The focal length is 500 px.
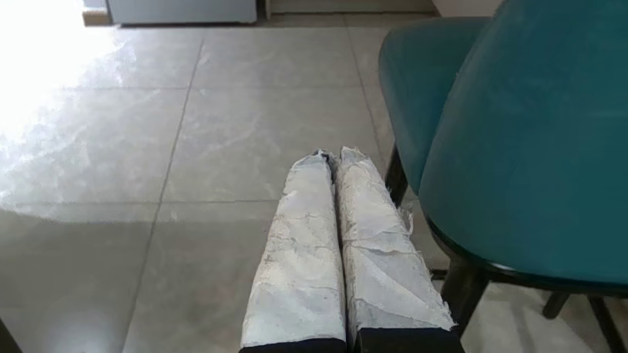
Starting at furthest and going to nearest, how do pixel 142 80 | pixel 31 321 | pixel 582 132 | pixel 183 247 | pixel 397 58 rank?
pixel 142 80, pixel 183 247, pixel 31 321, pixel 397 58, pixel 582 132

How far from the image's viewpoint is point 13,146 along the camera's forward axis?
4.693 feet

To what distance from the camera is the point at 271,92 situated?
1736 mm

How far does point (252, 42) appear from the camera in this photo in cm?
203.9

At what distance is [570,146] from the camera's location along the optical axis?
319 mm

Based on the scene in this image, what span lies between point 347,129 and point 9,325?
1.047m

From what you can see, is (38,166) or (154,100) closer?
(38,166)

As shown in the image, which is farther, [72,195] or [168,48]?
[168,48]

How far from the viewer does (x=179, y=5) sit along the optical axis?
2074 millimetres

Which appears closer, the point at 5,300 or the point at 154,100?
the point at 5,300

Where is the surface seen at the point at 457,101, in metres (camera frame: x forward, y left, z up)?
(0.366, -0.101, 0.053)

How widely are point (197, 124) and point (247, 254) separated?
1.913 ft

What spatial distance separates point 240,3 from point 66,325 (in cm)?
152.0

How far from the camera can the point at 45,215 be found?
122.0 centimetres

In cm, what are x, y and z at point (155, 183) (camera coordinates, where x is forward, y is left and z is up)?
(134.4, 43.3, -1.8)

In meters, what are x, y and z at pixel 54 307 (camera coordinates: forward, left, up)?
(1.010, 0.545, -0.273)

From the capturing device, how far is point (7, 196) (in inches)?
49.89

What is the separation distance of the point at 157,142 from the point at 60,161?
10.90 inches

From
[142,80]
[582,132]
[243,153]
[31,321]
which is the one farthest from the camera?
[142,80]

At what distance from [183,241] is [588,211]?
97.3 cm

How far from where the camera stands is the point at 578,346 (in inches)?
39.54

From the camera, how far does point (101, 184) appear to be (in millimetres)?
1325

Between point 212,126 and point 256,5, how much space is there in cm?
77.8
